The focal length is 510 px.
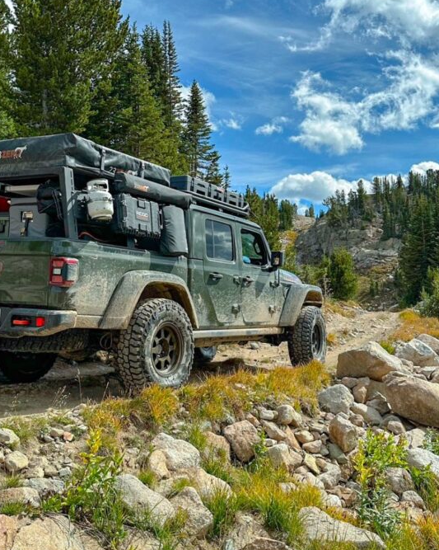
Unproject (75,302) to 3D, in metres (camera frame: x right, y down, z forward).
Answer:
(-1.44, 0.27, 5.00)

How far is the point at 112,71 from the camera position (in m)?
24.8

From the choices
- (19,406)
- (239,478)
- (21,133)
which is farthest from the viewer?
(21,133)

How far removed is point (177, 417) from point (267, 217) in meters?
43.7

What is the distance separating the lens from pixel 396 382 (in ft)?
22.9

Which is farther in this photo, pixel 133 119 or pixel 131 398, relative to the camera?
pixel 133 119

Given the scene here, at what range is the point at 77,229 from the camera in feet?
17.3

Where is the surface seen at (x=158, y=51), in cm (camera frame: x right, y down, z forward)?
(-515, -1878, 4212)

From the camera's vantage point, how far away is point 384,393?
7172mm

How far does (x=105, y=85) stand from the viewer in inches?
951

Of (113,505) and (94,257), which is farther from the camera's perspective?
(94,257)

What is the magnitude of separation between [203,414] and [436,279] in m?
46.6

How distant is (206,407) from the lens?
5641 millimetres

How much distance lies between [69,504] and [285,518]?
63.4 inches

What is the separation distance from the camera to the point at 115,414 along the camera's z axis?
4.88 metres

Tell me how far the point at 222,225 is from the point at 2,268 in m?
3.33

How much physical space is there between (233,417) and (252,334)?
2182mm

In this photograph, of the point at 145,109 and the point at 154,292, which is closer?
the point at 154,292

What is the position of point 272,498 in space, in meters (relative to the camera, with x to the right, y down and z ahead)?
(0.40, 1.72, 3.95)

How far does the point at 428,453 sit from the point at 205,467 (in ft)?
7.74

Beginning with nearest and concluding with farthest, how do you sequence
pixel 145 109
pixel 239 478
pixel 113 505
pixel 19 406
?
1. pixel 113 505
2. pixel 239 478
3. pixel 19 406
4. pixel 145 109

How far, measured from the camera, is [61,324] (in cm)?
485

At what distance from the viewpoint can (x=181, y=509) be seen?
3.52 meters
